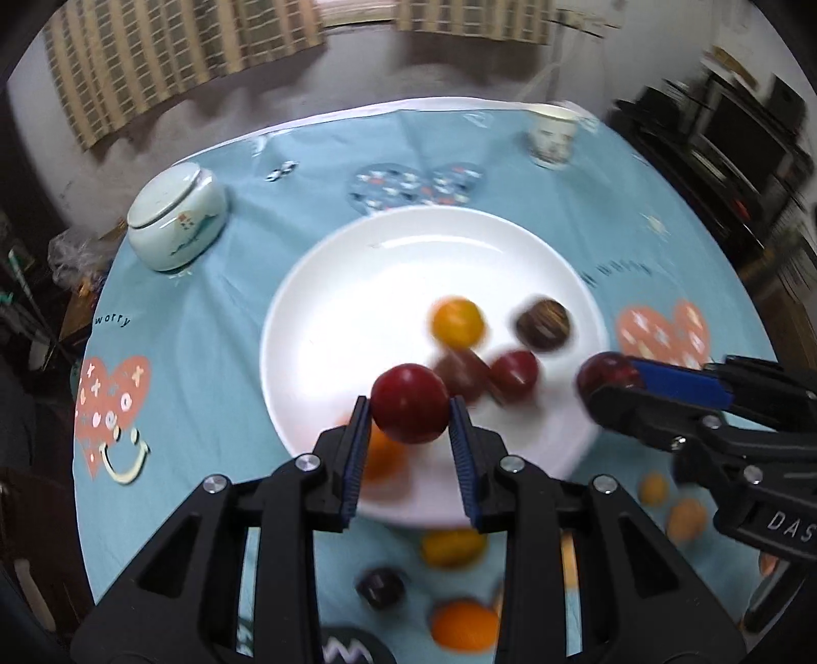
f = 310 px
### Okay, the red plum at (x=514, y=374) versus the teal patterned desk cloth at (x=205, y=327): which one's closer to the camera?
the red plum

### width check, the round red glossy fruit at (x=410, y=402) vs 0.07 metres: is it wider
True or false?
false

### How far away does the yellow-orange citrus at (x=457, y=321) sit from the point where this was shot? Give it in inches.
~8.3 inches

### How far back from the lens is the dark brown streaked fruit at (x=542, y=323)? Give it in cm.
~21.3 centimetres

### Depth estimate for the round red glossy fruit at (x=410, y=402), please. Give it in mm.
~110 millimetres

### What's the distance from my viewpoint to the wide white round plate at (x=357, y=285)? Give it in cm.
~26.5 centimetres

